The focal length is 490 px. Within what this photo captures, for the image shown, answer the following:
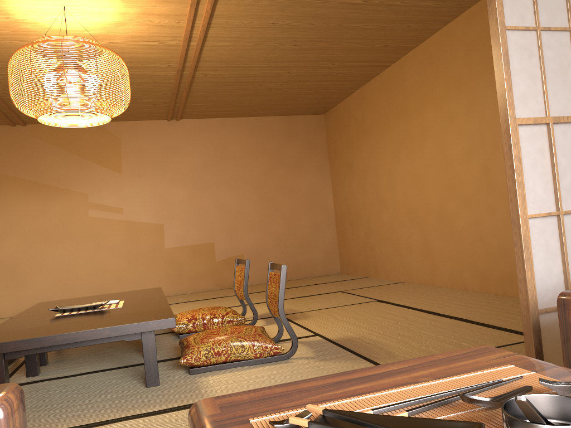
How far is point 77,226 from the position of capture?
6.67 m

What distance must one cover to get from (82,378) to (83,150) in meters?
4.56

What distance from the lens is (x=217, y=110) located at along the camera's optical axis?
681cm

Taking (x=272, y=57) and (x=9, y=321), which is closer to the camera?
(x=9, y=321)

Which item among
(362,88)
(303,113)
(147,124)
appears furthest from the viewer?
(303,113)

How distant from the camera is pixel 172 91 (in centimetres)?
575

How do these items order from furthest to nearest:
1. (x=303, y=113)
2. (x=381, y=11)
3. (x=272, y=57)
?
(x=303, y=113) > (x=272, y=57) > (x=381, y=11)

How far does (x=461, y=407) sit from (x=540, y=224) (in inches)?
91.4

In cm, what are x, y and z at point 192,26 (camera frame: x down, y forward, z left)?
(-163, 408, 77)

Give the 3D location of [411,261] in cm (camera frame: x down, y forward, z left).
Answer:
(43, 563, -143)

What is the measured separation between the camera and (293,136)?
758 centimetres

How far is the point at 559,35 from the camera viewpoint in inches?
123

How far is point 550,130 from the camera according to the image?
1.56 meters

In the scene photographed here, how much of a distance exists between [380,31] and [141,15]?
2.15 meters

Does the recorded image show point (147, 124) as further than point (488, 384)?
Yes

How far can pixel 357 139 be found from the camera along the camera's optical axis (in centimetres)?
666

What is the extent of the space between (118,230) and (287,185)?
8.29 ft

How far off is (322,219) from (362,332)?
438 centimetres

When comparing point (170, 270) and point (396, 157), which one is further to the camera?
point (170, 270)

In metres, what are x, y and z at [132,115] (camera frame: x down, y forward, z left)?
(-1.46, 6.62, 2.04)

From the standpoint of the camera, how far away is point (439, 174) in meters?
4.95

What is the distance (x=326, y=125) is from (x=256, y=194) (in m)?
1.56

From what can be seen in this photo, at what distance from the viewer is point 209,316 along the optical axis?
3.83 m
